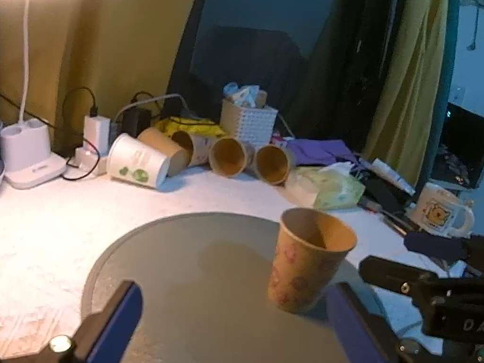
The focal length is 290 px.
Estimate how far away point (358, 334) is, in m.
0.087
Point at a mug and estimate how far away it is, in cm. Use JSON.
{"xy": [438, 209], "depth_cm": 49.3}
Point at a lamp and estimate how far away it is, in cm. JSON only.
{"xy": [30, 162], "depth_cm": 38.5}
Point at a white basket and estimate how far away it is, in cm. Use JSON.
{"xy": [251, 126], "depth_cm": 62.1}
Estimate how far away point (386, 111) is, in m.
1.062
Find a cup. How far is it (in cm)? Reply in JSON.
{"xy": [293, 290], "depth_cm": 26.1}
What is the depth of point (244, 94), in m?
0.610
